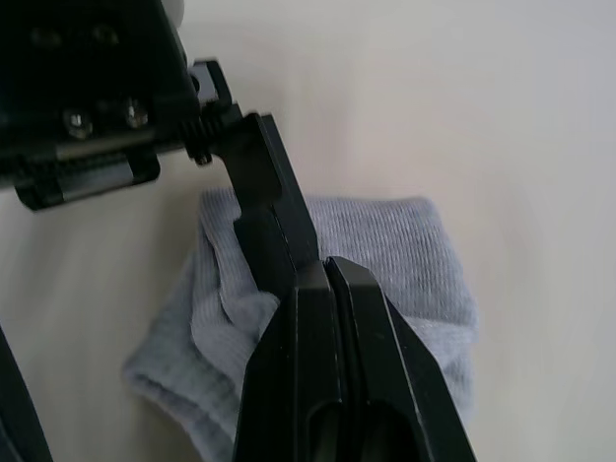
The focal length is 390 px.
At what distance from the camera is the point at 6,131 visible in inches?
2.64

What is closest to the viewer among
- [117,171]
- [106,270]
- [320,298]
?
[320,298]

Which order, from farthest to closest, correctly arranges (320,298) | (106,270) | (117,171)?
(106,270)
(117,171)
(320,298)

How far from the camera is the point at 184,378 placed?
0.106m

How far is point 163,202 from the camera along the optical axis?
146 millimetres

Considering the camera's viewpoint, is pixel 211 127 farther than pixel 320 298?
Yes

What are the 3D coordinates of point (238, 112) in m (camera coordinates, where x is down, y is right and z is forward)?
(-0.034, -0.020, 0.112)

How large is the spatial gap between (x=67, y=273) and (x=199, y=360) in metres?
0.066

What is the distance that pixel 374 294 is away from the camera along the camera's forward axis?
0.073 meters

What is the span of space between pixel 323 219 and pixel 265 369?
0.066 meters

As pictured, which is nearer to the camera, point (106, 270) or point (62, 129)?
point (62, 129)

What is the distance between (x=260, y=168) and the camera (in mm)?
109

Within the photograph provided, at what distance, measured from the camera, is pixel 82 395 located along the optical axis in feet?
0.373

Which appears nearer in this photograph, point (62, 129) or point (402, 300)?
point (62, 129)

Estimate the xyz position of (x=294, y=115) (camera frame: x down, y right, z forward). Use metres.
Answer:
(-0.050, -0.006, 0.167)

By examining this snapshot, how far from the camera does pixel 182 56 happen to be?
82 millimetres

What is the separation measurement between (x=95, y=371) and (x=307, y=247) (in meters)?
0.076

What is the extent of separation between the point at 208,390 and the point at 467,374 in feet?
0.231

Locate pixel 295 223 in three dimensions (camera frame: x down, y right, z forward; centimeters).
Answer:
(-0.2, -0.4, 10.6)

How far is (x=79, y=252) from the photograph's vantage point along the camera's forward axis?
14.0cm

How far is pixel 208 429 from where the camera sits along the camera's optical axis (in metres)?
0.100

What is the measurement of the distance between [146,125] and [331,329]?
0.189 ft
